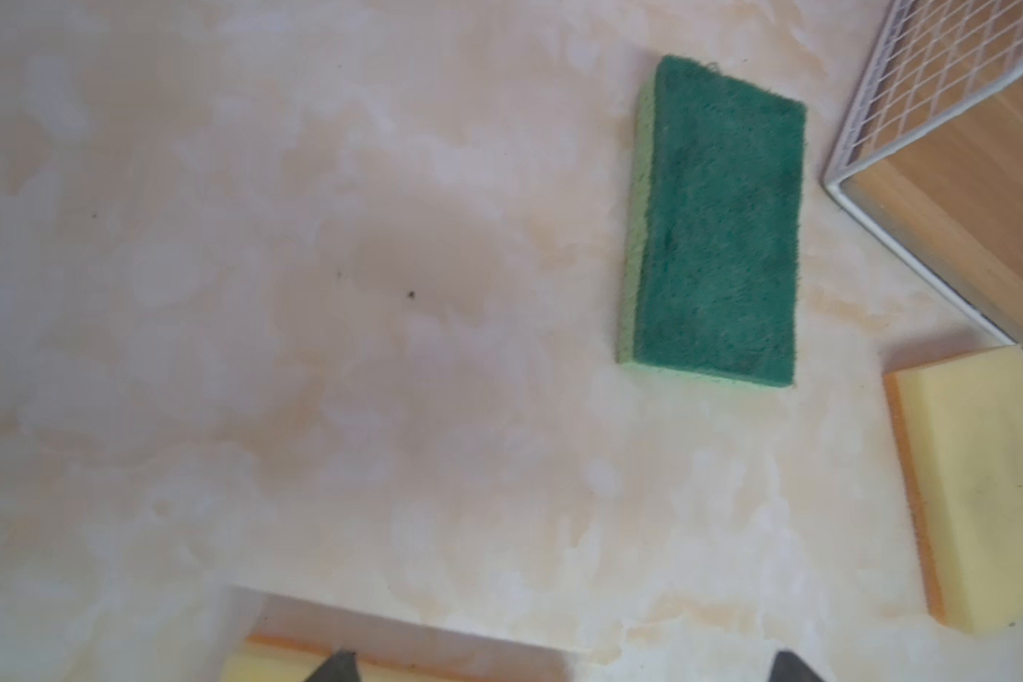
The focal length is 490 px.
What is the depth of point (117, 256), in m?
0.152
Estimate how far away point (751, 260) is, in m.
0.196
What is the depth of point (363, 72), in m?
0.178
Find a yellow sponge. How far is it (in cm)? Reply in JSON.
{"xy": [959, 402], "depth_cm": 22.4}
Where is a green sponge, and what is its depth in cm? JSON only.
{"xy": [720, 134], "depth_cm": 19.6}
